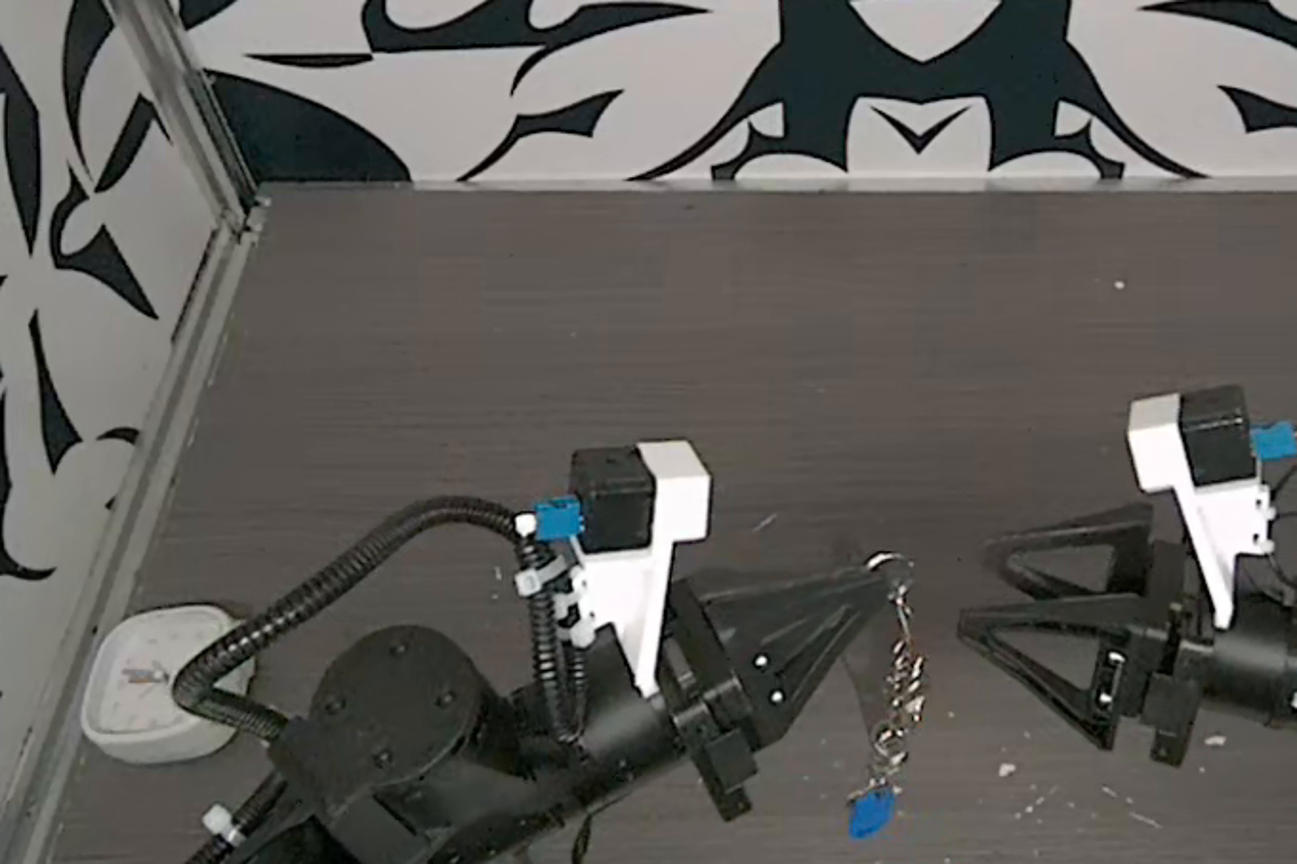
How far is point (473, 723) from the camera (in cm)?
48.8
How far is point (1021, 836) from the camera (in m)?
0.885
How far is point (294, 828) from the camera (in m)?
0.544
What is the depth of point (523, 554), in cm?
52.5
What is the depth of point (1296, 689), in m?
0.585
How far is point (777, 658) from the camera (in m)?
0.608
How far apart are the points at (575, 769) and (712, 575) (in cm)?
9.1
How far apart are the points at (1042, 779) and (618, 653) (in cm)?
42.7
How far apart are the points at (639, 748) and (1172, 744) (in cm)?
21.3
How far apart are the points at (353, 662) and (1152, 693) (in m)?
0.303
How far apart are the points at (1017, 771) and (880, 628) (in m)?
0.350
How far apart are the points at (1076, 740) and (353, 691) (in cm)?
28.6
